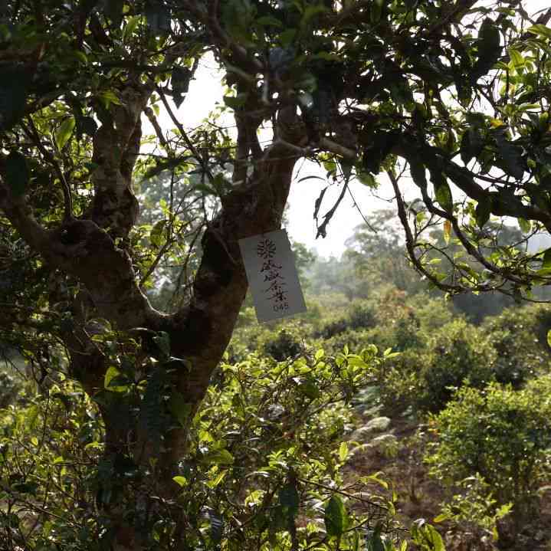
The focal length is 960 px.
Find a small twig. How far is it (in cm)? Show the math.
Position in the image: (54, 165)
Endpoints: (27, 117), (73, 218)
Apparent size = √((73 - 27)² + (218 - 117)²) = 111 px
Actual size ≈ 16.3 cm
Distance = focal length · actual size / apparent size = 960 · 16.3 / 111 = 141.0 cm
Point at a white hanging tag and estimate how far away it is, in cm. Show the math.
Position in the image: (272, 275)
Endpoints: (261, 234), (283, 316)
Apparent size = √((283 - 261)² + (316 - 234)²) = 85 px
Actual size ≈ 13.3 cm
Distance = focal length · actual size / apparent size = 960 · 13.3 / 85 = 150.2 cm
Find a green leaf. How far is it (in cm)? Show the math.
Position in the image: (487, 49)
Endpoints: (474, 81), (493, 21)
Apparent size = √((493 - 474)² + (81 - 21)²) = 63 px
Actual size ≈ 8.5 cm
Distance = focal length · actual size / apparent size = 960 · 8.5 / 63 = 129.5 cm
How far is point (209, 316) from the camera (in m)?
1.50
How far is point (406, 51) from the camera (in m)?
1.31
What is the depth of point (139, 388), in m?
1.30
